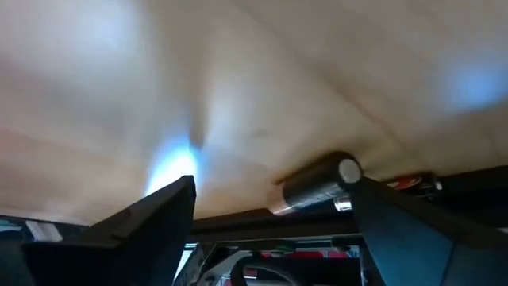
Would the gripper have to move left or right to meet the black-and-copper battery @ [318, 183]?
Answer: right
what is distance of the black-and-copper battery @ [318, 183] to the camera
Report lengths in mm.
Answer: 96
In the wrist image, what vertical offset does the black-and-copper battery @ [318, 183] have from the end effector's pointing axis? Report lengths in mm.
Answer: up: 8
